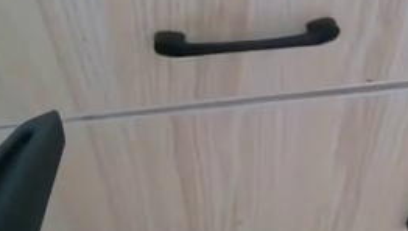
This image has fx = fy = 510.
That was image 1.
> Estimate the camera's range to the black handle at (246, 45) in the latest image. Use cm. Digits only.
37.0
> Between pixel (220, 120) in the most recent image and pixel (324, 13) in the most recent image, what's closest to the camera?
pixel (324, 13) in the most recent image
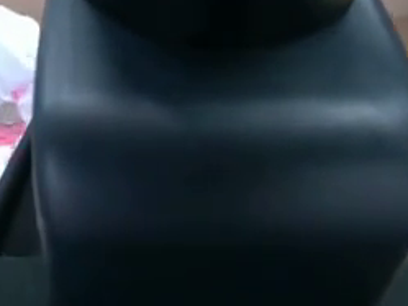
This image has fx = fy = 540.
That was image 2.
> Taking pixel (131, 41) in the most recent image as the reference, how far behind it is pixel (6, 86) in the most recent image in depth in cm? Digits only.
37.3
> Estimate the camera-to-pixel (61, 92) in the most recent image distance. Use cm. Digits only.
4.9
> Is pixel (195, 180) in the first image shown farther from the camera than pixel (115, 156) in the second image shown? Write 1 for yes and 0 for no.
1
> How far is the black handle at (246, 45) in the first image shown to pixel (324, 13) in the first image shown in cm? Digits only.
6.2
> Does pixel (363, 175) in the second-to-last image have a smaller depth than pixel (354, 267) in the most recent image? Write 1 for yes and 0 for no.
0
